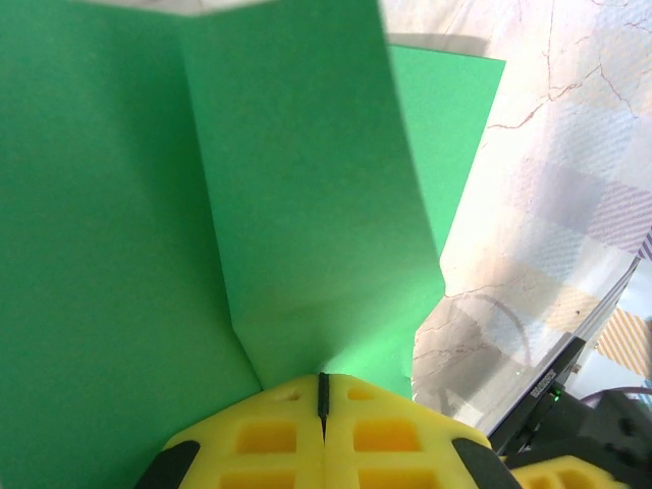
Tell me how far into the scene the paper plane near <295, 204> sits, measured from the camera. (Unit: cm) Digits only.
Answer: 6.5
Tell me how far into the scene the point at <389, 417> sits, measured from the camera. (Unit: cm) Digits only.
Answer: 7.1
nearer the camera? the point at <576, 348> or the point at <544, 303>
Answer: point at <544, 303>
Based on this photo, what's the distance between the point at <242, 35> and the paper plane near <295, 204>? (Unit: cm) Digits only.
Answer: 2.6
